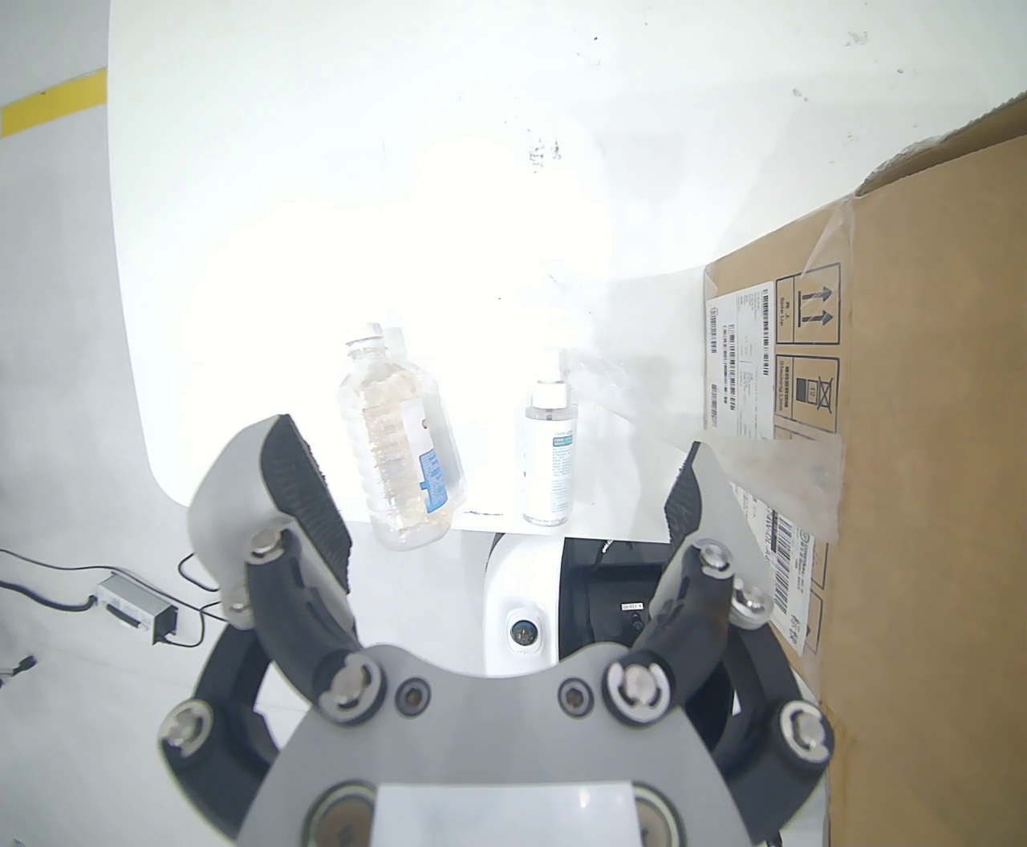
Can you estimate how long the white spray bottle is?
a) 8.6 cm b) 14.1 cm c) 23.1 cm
b) 14.1 cm
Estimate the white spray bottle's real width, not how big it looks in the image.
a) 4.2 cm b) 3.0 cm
a) 4.2 cm
